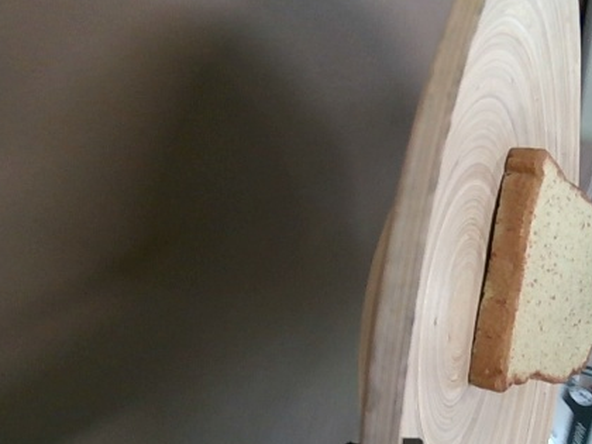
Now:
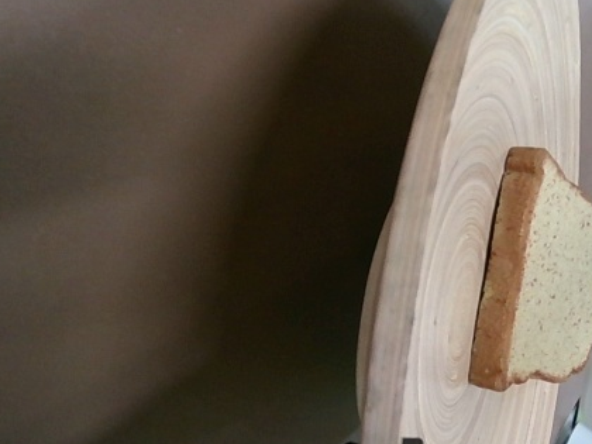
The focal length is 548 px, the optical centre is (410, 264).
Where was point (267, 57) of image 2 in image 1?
[247, 77]
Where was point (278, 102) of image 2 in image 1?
[256, 108]
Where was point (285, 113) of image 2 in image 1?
[261, 115]
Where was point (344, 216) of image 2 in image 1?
[306, 186]
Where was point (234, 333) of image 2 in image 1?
[234, 271]
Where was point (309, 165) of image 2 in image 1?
[279, 150]
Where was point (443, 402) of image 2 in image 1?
moved
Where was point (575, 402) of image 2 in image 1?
hidden
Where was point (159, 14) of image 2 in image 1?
[180, 59]
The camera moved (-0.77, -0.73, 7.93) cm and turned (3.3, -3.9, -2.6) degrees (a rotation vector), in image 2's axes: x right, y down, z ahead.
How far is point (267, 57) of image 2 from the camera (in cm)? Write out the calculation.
In image 1: (247, 77)
Lens distortion: small
Corrected for the turn = (247, 77) rotated by (-3.3, 3.9, 2.6) degrees = (297, 108)
Shift in y = 108 - 57 = 51 px
Pixels from centre = 108 - 264 = -156 px
Depth = (focal length * move down - pixels from centre * move ahead) / shift = (548 * (-0.73) - (-156) * 7.93) / 51 = (-400.04 - (-1237.08)) / 51 = 837.04 / 51 = 16.4 cm
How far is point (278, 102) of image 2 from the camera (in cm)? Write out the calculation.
In image 1: (256, 108)
Lens distortion: small
Corrected for the turn = (256, 108) rotated by (-3.3, 3.9, 2.6) degrees = (304, 138)
Shift in y = 138 - 102 = 36 px
Pixels from centre = 138 - 264 = -126 px
Depth = (focal length * move down - pixels from centre * move ahead) / shift = (548 * (-0.73) - (-126) * 7.93) / 36 = (-400.04 - (-999.18)) / 36 = 599.14 / 36 = 16.6 cm
